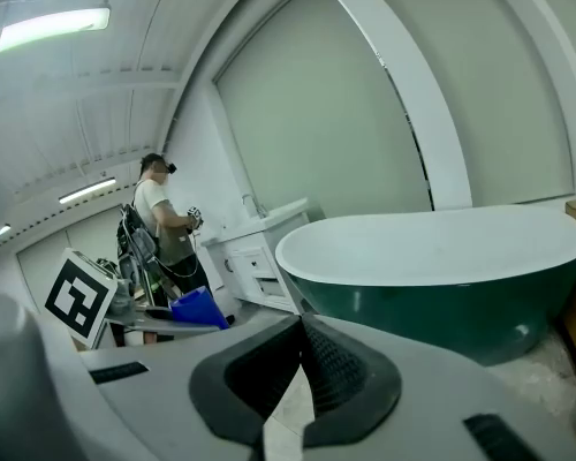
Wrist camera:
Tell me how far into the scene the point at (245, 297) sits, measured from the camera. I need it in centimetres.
149.6 centimetres.
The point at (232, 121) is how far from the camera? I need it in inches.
64.4 inches.
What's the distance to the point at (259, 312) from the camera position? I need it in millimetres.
1515 millimetres.
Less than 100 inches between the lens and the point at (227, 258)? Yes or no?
Yes.
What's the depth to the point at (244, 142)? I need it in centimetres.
162.5 centimetres.
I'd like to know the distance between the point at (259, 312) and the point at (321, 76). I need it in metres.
1.971 metres.
